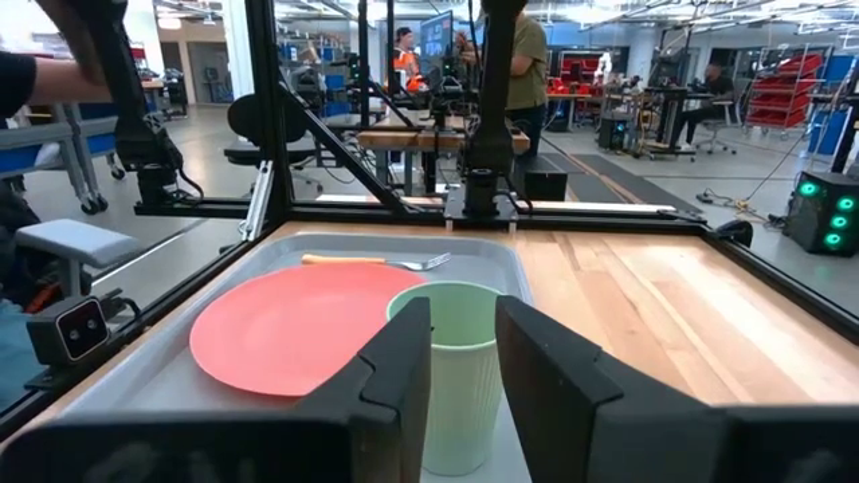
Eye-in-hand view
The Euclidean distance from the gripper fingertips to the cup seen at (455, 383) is 6.2 inches.
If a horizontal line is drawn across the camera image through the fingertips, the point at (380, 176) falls above it.
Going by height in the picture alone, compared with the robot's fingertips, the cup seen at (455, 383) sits lower.
